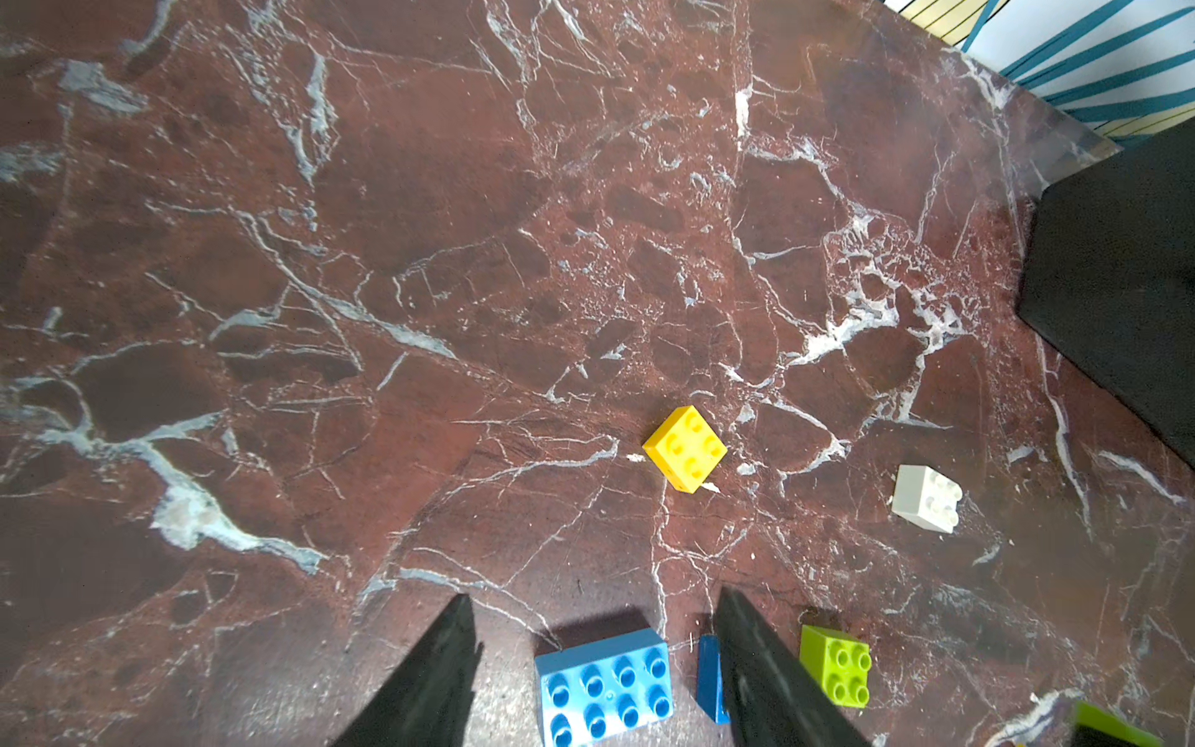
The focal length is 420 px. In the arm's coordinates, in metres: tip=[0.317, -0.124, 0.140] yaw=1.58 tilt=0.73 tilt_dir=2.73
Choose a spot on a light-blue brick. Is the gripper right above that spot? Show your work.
Light-blue brick: pixel (604, 689)
Spot straight below the gripper: (509, 524)
Gap right in the image: about 0.041 m
Gap up in the image: about -0.066 m
Image right, in the arm's axes = (cos(yaw), sin(yaw)) = (cos(1.58), sin(1.58)) = (-0.009, 1.000)
Image up, in the arm's axes = (-sin(yaw), cos(yaw)) = (-1.000, -0.009)
Move = gap right * image right + gap up * image up = 0.041 * (-0.009, 1.000) + (-0.066) * (-1.000, -0.009) = (0.066, 0.042) m
New position = tip + move = (0.317, -0.124) + (0.066, 0.042) = (0.383, -0.082) m
Distance to move = sqrt(0.066^2 + 0.042^2) = 0.078 m
Lined up (within 0.02 m)? 0.078 >= 0.02, so no
